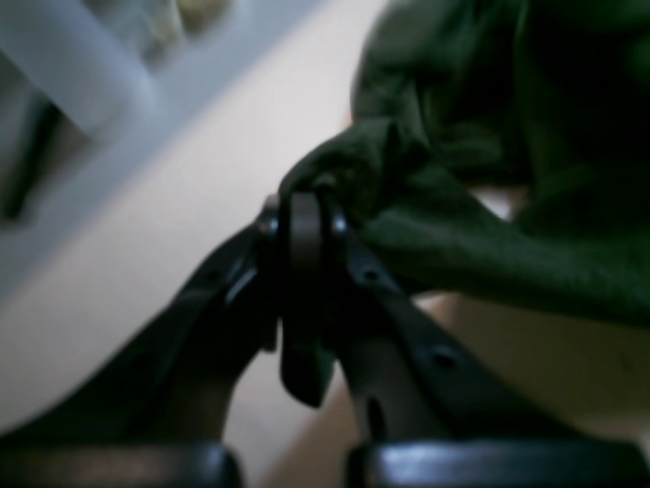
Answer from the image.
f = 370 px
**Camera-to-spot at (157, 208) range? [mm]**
~271 millimeters

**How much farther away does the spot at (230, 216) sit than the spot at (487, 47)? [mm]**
~41 millimeters

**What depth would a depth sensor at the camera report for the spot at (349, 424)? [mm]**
~188 millimeters

